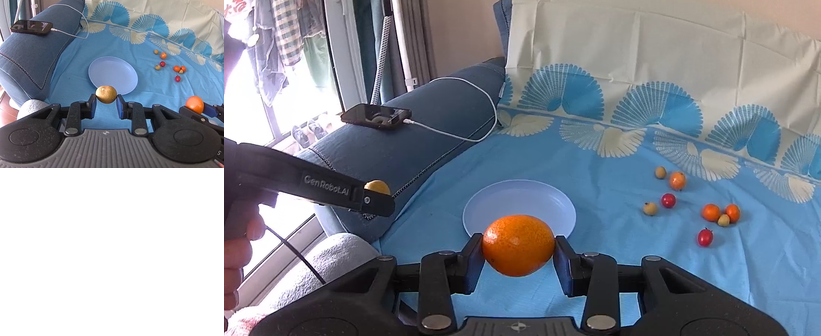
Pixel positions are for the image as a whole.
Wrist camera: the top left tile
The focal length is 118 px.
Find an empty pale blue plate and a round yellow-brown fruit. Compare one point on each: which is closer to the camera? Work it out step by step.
Empty pale blue plate: at (112, 76), depth ≈ 46.8 cm
Round yellow-brown fruit: at (106, 94), depth ≈ 14.0 cm
Comparison: 14.0 < 46.8
Closer: round yellow-brown fruit
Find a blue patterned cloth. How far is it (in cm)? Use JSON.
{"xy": [141, 92], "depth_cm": 43.6}
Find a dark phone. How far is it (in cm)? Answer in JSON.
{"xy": [31, 27], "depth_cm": 32.7}
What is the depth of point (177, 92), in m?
0.466
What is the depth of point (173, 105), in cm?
41.3
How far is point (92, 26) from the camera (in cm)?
71.5
